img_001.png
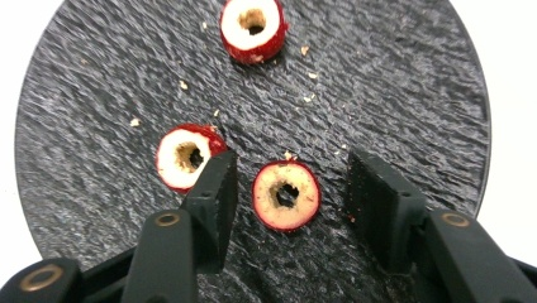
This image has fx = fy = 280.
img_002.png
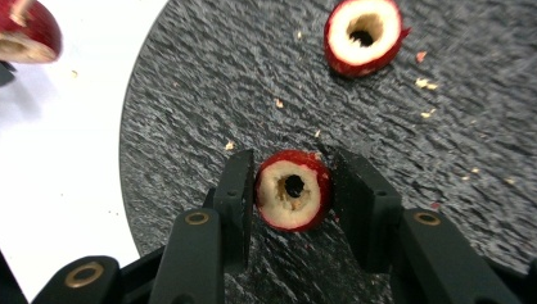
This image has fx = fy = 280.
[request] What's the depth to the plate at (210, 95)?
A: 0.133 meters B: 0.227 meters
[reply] A
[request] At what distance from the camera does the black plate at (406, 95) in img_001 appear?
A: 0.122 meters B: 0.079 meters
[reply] A
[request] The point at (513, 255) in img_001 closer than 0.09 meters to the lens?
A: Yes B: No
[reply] B
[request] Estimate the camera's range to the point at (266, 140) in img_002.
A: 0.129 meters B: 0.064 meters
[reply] A
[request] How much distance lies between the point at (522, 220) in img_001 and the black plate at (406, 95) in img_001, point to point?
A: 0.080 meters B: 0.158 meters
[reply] A
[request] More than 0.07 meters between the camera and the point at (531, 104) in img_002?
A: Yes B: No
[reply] A
